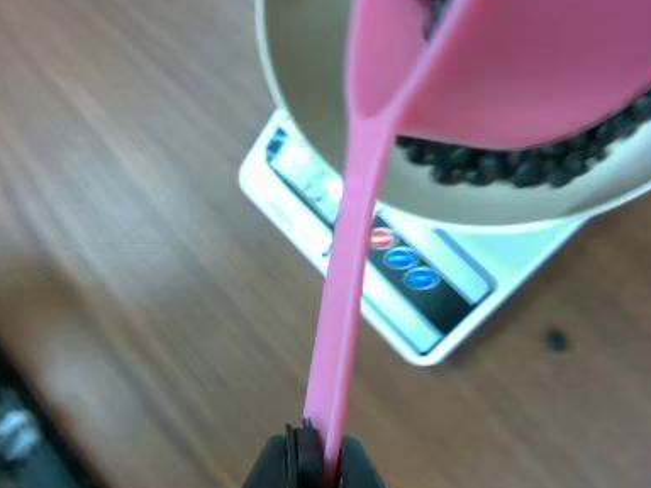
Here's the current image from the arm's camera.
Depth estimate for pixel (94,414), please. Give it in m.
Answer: 0.404 metres.
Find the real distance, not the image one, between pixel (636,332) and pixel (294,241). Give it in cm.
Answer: 17.3 centimetres.
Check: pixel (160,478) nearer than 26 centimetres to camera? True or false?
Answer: False.
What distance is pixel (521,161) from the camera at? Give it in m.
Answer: 0.216 metres.
